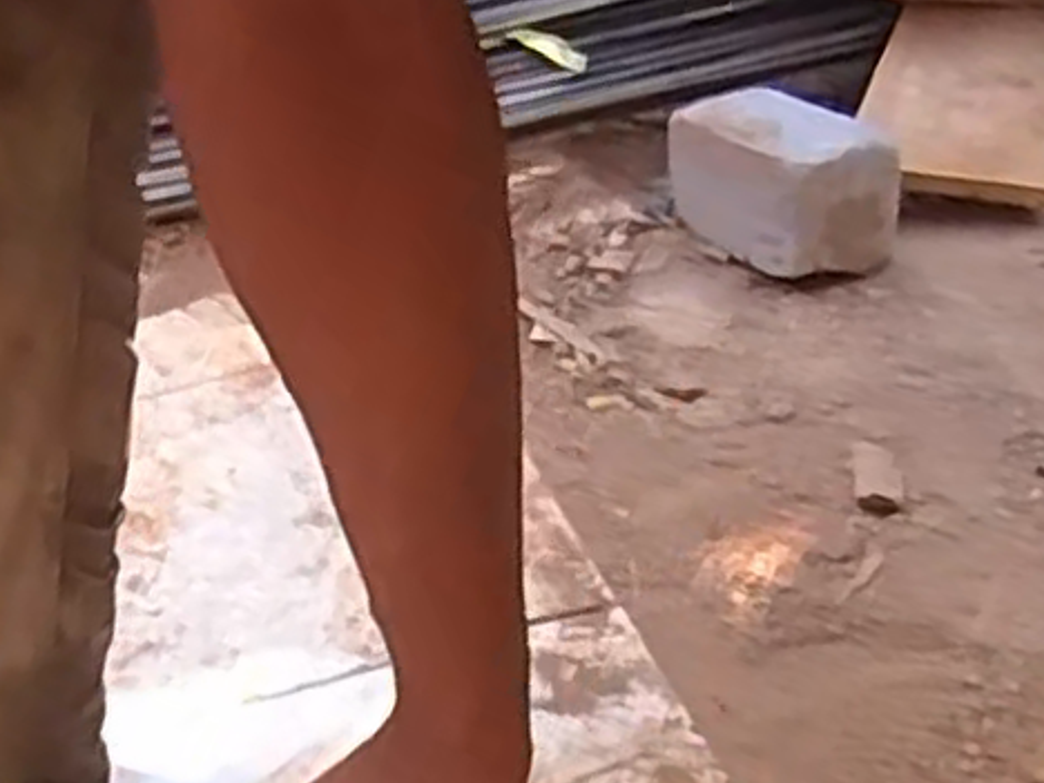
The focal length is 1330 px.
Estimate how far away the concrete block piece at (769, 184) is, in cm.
112.9
